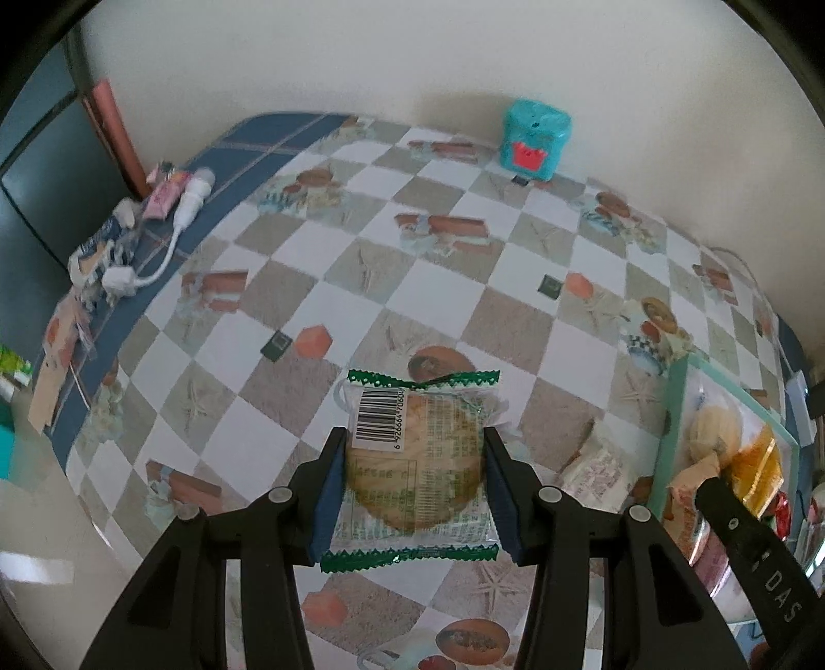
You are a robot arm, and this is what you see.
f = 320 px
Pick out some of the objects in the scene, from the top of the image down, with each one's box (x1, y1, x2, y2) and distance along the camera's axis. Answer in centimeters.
- pink packet: [143, 172, 191, 220], 31.3 cm
- clear snack packet: [321, 371, 499, 572], 9.6 cm
- round wrapped pastry: [347, 392, 483, 533], 9.6 cm
- crumpled plastic wrapper: [558, 421, 638, 513], 18.5 cm

